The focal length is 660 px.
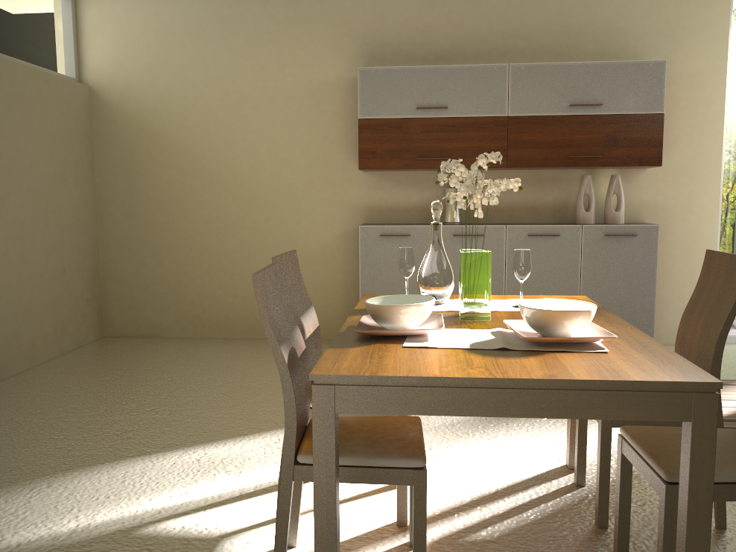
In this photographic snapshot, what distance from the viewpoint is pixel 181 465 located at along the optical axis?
3071mm

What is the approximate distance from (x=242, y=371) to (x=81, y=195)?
85.9 inches

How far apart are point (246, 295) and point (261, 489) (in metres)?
3.12

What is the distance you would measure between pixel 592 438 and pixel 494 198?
1680mm

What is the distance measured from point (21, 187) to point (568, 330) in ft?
13.9

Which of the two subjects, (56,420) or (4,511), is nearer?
(4,511)

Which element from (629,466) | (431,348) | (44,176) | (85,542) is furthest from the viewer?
(44,176)

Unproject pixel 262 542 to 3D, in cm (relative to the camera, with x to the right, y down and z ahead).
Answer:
(-38, 96, 238)

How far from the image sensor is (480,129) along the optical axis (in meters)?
5.10

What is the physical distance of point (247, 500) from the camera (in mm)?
2711

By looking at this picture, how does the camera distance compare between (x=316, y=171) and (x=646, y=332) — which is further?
(x=316, y=171)

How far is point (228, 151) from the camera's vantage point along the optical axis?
565 cm

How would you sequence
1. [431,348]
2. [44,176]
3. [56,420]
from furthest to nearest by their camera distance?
[44,176]
[56,420]
[431,348]

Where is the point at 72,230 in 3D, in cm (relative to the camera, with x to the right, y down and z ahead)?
(-242, -37, 542)

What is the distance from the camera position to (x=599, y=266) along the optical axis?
5.14 m

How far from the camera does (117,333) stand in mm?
5933

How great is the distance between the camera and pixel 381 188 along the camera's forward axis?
18.3ft

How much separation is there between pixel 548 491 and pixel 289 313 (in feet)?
4.61

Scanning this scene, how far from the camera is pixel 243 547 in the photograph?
7.71ft

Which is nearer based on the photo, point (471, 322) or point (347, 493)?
point (471, 322)

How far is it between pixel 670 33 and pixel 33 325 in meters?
5.38

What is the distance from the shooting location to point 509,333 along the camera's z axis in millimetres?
2139

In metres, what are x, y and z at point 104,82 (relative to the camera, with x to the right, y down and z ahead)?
(-2.27, -1.67, 5.68)
